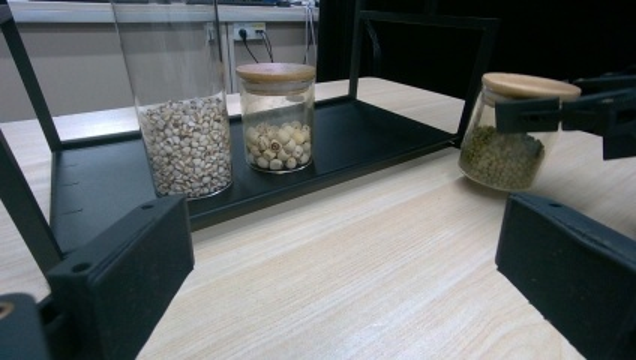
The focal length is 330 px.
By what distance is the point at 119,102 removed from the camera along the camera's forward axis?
1.762 m

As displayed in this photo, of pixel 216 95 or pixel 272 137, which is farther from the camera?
pixel 272 137

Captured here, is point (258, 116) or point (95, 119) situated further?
point (95, 119)

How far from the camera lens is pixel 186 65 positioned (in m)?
0.214

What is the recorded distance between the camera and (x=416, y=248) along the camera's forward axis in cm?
23.0

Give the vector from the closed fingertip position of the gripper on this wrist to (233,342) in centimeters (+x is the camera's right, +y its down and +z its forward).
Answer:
(-5.1, 7.2, 4.5)

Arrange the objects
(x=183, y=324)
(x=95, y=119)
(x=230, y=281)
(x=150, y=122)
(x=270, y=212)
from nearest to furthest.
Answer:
(x=183, y=324) → (x=230, y=281) → (x=150, y=122) → (x=270, y=212) → (x=95, y=119)

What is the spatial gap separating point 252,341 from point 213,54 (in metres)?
0.184

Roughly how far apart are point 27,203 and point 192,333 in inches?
4.18

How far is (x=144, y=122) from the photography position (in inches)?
9.04

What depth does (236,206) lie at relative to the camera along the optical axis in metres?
0.246

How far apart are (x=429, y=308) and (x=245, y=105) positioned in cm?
21.9

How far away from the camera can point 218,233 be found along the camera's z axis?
236mm

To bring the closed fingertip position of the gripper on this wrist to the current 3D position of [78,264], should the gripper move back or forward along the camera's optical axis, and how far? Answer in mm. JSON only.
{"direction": "back", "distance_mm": 55}

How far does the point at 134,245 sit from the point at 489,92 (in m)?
0.289

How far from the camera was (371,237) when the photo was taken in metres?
0.239

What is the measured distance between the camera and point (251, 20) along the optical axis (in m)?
2.023

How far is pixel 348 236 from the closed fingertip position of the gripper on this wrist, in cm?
13.1

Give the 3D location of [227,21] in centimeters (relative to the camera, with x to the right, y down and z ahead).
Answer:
(-55.1, -96.3, 196.6)

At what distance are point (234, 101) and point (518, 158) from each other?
44.4 centimetres

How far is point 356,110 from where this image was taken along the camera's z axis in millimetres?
517

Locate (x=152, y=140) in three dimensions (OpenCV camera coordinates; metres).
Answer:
(-0.120, -0.029, 0.234)

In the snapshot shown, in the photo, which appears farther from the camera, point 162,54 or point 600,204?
point 600,204

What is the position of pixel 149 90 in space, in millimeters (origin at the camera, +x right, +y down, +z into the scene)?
(-113, -60, 216)

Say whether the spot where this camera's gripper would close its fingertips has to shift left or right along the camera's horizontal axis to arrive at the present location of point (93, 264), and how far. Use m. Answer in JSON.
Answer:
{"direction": "left", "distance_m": 0.050}

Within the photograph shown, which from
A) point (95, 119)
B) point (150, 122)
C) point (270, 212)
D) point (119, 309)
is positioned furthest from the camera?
point (95, 119)

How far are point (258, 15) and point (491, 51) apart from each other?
1979mm
